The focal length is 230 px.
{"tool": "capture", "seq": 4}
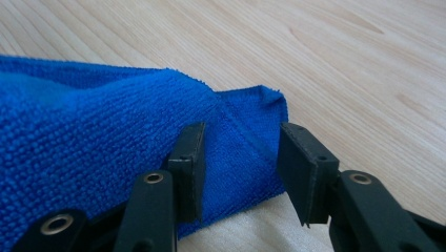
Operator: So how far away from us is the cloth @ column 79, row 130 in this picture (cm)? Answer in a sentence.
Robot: Its depth is about 7.8 cm.
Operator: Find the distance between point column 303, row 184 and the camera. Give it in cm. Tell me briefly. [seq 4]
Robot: Depth: 7.5 cm.
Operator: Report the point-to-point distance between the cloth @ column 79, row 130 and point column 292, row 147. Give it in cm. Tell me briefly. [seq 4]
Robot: Around 7.5 cm.
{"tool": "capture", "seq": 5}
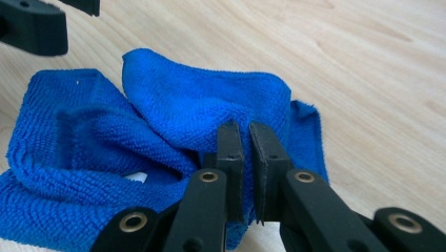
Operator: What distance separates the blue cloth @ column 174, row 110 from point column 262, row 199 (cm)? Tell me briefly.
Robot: Approximately 6.0 cm.
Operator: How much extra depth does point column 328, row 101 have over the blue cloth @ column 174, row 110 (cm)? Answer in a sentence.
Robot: My estimate is 5.4 cm.
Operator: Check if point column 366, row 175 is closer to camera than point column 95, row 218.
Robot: No
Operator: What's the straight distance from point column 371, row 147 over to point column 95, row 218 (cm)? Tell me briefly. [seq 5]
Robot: Close to 15.8 cm.
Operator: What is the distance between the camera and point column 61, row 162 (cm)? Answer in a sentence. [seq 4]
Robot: I'd say 7.6 cm.
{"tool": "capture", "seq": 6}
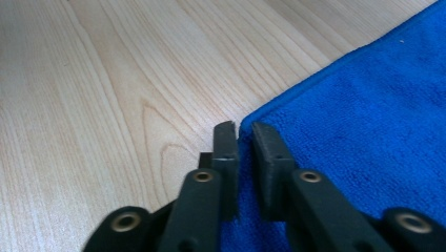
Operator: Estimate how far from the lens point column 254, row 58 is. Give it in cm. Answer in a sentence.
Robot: That's 14.4 cm.
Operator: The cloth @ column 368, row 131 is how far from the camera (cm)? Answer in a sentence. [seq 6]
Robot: The cloth @ column 368, row 131 sits about 11.8 cm away.
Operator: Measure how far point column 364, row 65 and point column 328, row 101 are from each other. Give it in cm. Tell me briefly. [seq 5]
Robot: approx 4.8 cm
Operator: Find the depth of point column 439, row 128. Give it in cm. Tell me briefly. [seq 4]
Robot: Maybe 14.1 cm.
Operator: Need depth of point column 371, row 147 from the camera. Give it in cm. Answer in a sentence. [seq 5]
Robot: It's about 14.7 cm away.
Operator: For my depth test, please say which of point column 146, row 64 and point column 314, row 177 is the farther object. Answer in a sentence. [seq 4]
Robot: Point column 146, row 64 is further.
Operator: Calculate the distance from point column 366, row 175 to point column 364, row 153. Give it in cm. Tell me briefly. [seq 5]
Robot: Looks like 1.5 cm.
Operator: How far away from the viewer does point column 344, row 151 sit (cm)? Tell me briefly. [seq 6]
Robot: About 11.3 cm from the camera.
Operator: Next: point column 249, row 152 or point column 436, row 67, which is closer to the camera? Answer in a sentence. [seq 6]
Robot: Point column 249, row 152 is nearer the lens.
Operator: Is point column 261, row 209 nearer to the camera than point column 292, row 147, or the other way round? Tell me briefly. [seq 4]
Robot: Point column 292, row 147, it seems.
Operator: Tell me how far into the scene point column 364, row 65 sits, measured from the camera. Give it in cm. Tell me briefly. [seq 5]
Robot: Estimated at 18.0 cm.
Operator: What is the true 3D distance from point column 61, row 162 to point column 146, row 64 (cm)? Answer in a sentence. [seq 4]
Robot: It's about 10.0 cm.
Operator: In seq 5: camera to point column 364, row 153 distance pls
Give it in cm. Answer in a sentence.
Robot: It's 14.5 cm away.
